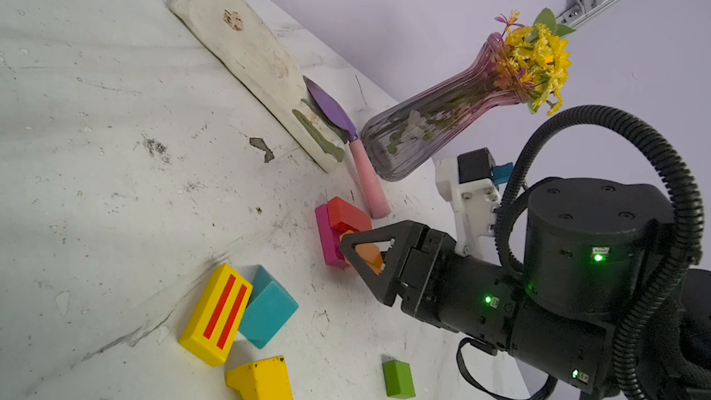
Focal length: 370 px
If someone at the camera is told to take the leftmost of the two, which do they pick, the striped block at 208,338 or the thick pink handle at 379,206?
the striped block
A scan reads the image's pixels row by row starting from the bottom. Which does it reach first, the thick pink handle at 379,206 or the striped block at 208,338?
the striped block
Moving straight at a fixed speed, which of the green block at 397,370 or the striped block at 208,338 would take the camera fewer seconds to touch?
the striped block
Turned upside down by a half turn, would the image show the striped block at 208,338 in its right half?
yes
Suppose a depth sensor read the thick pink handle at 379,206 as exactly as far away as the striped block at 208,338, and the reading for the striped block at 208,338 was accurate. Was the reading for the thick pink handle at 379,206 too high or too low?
too low
